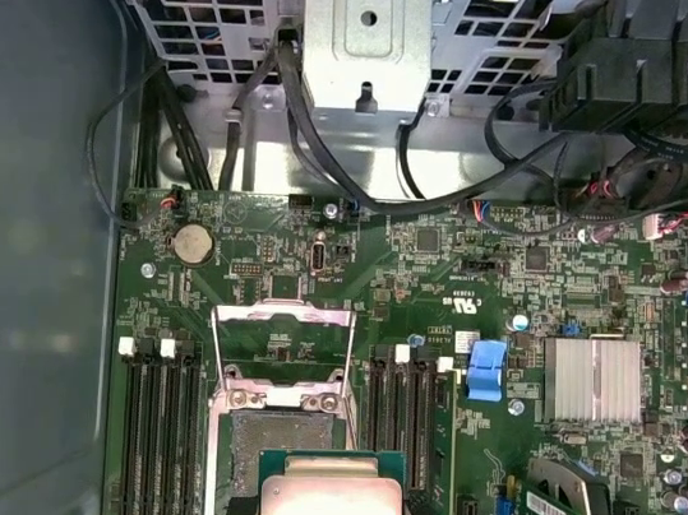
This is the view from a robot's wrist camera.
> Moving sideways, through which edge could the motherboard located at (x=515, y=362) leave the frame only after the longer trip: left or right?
Left.
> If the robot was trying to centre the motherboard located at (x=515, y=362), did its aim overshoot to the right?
No.
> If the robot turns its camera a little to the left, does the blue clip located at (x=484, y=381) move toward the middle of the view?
No.
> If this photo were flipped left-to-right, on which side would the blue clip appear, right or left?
Left.
